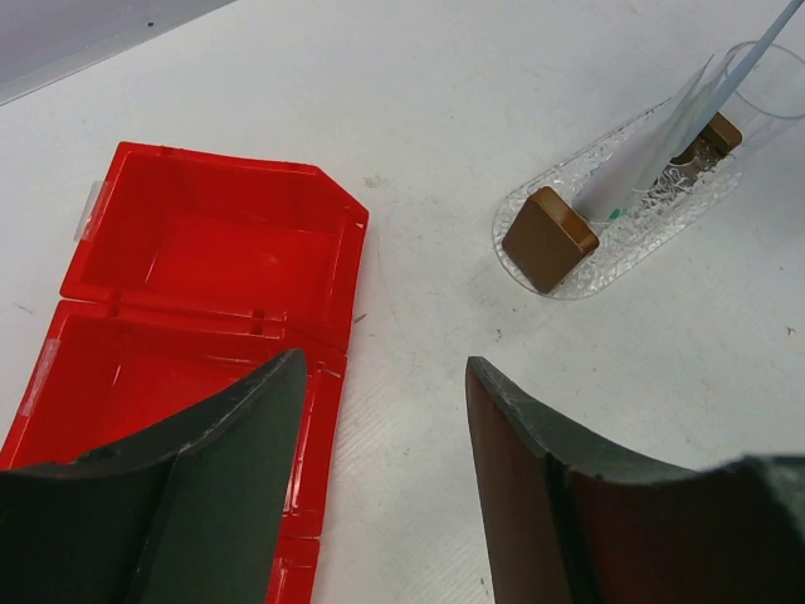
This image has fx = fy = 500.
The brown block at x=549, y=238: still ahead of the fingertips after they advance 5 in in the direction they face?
Yes
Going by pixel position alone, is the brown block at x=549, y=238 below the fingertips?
No
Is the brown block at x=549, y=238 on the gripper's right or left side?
right
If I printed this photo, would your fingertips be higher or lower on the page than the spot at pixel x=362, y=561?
Higher
